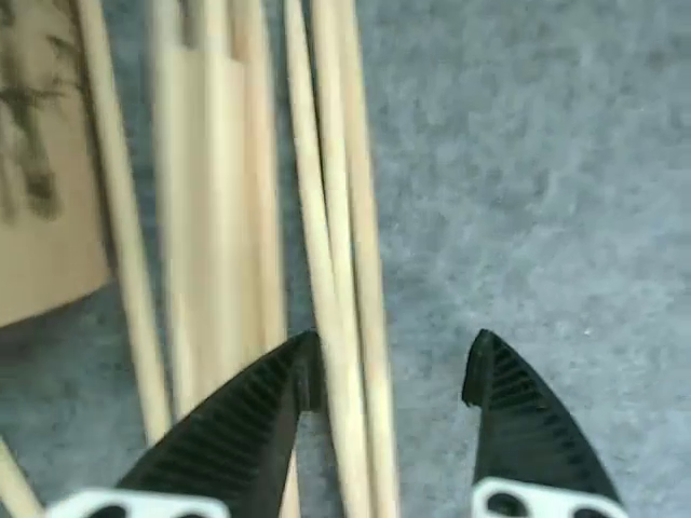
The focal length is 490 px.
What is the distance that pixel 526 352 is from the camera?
133mm

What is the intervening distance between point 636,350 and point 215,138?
125 millimetres

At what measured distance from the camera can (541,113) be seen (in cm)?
13.2

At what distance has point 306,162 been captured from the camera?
12.0 cm

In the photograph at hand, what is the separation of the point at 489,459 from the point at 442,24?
10.7cm

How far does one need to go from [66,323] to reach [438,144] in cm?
10.8

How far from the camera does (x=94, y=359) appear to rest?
12.7 cm

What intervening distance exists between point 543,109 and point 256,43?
0.254 feet

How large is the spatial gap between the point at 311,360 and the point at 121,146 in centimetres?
7.3

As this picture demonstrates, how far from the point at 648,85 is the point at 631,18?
0.062 feet

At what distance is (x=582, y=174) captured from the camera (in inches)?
5.25

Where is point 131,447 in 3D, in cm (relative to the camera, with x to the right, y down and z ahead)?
(-5.9, 4.9, 12.8)

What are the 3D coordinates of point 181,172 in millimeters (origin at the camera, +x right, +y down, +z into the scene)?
(-42, -21, 118)

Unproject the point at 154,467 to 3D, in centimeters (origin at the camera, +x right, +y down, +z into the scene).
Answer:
(-3.4, 3.5, 8.3)

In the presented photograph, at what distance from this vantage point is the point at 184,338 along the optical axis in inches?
4.86

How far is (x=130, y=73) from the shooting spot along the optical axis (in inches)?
4.93

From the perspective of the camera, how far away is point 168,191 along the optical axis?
0.121 meters

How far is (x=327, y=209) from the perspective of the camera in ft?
0.404
